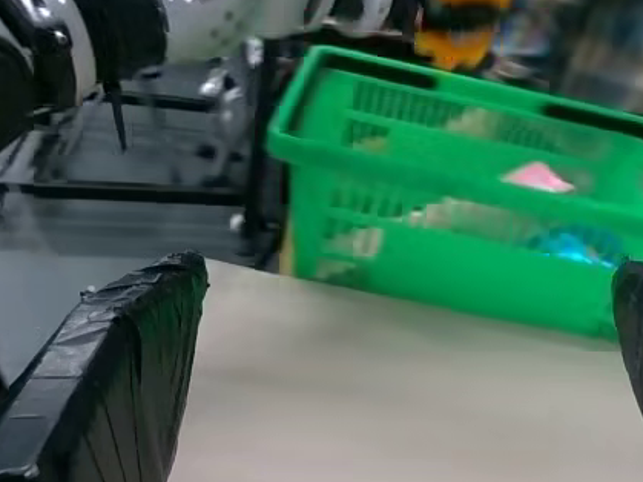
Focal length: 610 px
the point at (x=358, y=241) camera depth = 49.3 cm.
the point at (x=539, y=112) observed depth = 67.6 cm.
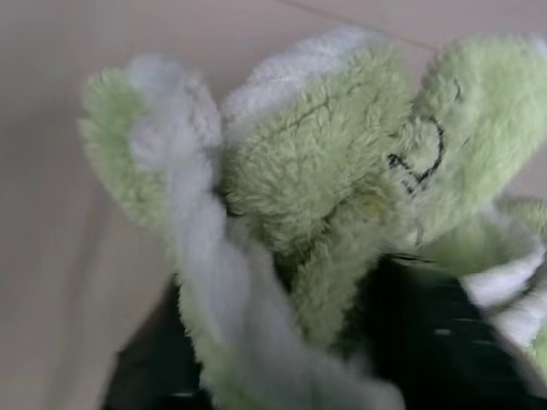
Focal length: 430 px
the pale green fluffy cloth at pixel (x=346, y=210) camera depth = 7.8 cm.
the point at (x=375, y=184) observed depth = 8.2 cm.
